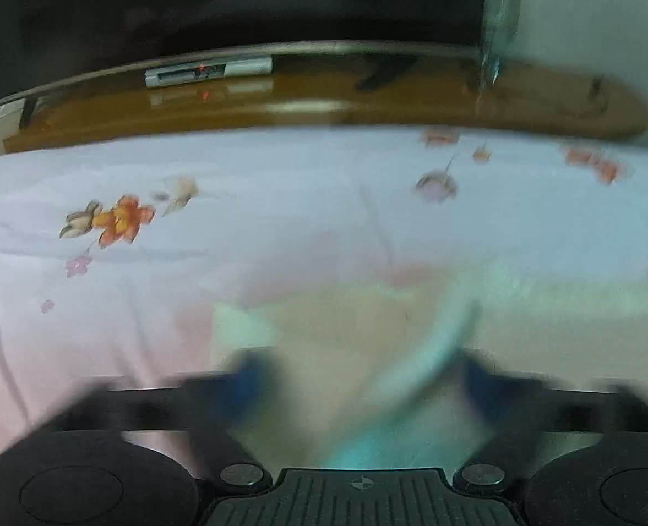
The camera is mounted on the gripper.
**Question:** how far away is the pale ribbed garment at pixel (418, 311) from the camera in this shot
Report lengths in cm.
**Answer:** Roughly 18.3 centimeters from the viewpoint.

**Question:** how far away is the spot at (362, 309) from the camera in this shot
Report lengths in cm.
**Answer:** Roughly 18.8 centimeters from the viewpoint.

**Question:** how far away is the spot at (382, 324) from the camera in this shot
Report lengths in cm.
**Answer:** Roughly 18.0 centimeters from the viewpoint.

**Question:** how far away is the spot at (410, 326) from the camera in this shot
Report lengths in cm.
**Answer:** Roughly 17.7 centimeters from the viewpoint.

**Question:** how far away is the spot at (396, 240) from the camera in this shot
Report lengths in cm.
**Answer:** Roughly 23.4 centimeters from the viewpoint.

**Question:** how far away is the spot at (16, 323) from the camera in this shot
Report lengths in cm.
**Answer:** Roughly 18.7 centimeters from the viewpoint.

